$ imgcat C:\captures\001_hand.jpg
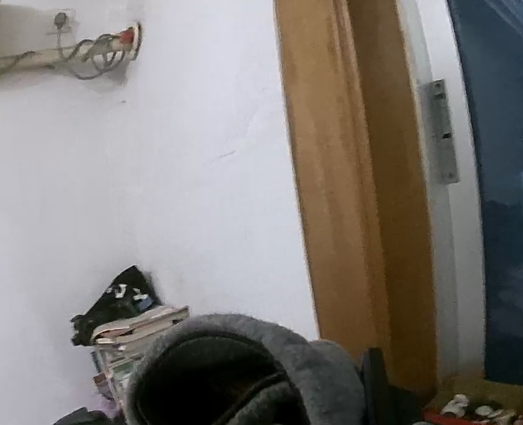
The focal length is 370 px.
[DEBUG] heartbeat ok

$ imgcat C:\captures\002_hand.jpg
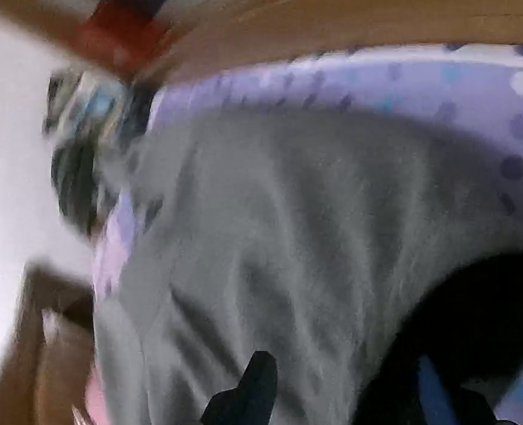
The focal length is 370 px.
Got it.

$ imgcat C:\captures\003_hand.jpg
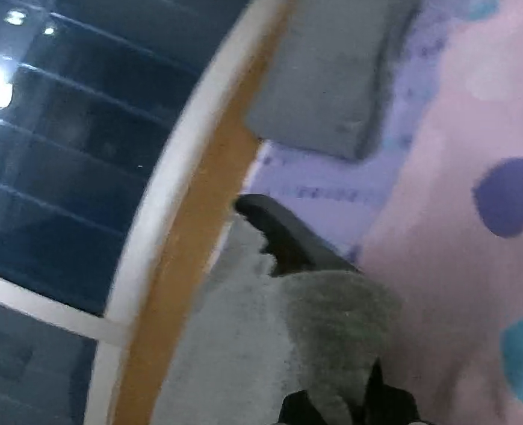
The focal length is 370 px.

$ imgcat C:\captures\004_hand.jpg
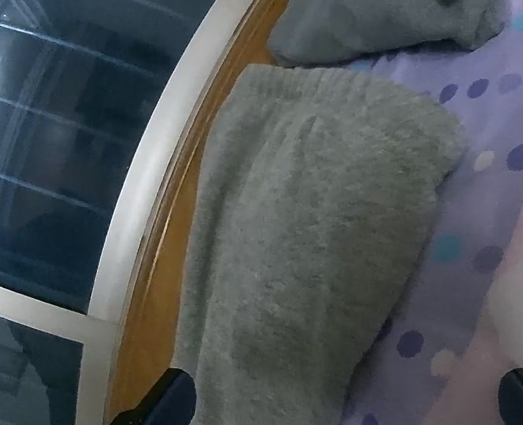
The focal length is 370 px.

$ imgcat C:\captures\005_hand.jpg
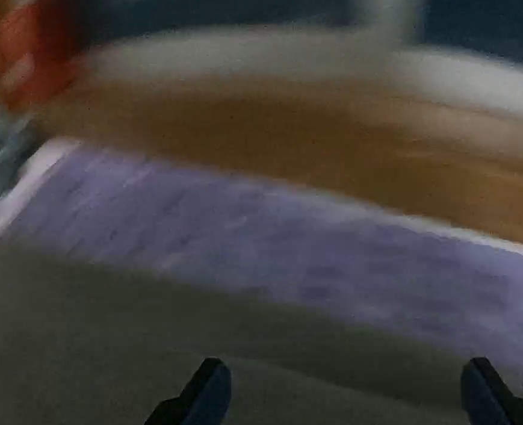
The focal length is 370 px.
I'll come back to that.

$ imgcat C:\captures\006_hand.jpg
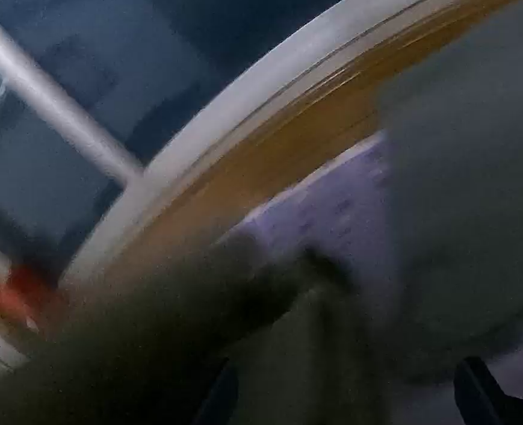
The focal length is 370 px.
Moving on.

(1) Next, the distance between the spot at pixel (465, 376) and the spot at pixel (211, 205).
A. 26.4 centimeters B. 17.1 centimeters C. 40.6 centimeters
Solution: C
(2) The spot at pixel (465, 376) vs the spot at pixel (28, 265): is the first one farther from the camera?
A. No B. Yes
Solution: A
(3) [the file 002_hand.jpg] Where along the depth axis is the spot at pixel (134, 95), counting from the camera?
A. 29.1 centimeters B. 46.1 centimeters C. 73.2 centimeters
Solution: C
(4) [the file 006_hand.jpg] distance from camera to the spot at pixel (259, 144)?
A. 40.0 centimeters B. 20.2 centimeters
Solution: A
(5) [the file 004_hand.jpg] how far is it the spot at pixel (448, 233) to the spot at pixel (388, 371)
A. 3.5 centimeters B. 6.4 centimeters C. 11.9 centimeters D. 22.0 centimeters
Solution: B
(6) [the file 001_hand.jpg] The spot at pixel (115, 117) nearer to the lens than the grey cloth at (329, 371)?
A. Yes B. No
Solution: B
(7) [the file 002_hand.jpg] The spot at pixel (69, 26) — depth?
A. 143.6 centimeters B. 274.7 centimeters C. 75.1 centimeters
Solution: C
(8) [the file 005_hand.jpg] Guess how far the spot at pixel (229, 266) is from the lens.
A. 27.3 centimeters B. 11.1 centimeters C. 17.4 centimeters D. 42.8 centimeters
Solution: A
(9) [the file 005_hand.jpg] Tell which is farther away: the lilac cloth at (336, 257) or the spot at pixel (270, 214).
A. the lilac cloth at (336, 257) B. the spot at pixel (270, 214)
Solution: B
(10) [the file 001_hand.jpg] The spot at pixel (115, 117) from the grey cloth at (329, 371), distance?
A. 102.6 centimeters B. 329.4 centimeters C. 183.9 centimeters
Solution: A
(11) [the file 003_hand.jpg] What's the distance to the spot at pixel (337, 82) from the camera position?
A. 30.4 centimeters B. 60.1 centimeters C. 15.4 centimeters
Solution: A
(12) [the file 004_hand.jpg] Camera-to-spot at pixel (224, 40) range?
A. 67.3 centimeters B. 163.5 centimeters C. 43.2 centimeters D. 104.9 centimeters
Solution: C
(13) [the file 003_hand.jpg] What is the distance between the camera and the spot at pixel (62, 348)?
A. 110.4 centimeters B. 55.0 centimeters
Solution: B
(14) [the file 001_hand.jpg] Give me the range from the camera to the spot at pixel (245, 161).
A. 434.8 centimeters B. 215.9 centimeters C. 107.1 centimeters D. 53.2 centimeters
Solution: D
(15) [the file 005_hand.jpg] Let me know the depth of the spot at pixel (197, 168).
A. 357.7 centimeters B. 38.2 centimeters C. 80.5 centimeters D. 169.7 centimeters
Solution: B
